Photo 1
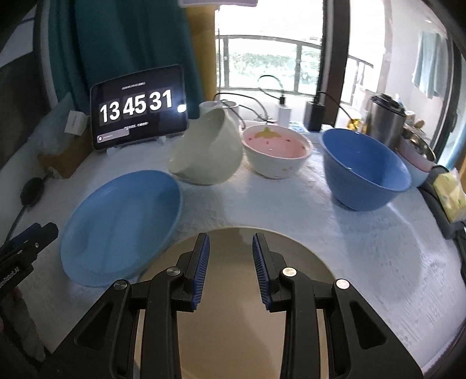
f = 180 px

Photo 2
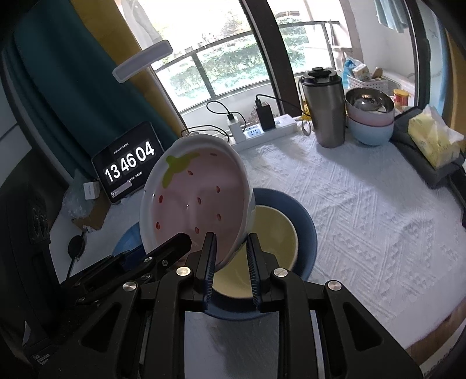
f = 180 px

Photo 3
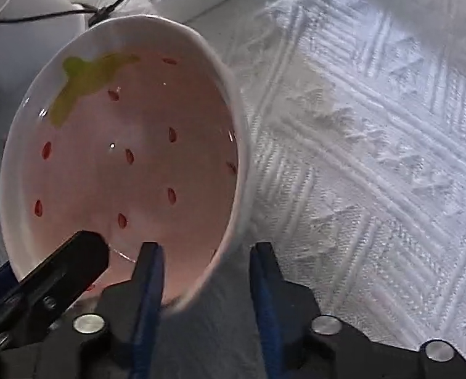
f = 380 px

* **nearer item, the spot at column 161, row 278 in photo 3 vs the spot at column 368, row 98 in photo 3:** The spot at column 161, row 278 in photo 3.
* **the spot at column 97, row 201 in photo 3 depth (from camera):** 17.8 centimetres.
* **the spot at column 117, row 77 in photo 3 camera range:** 15.7 centimetres.
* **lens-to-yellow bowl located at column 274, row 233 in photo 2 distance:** 20.8 centimetres.
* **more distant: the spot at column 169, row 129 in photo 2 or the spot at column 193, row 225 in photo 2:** The spot at column 169, row 129 in photo 2.
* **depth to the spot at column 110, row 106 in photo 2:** 41.6 centimetres.
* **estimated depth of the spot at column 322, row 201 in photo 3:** 15.1 centimetres.
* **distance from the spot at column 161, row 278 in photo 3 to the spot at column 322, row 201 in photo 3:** 7.3 centimetres.
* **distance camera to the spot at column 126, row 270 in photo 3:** 16.7 centimetres.
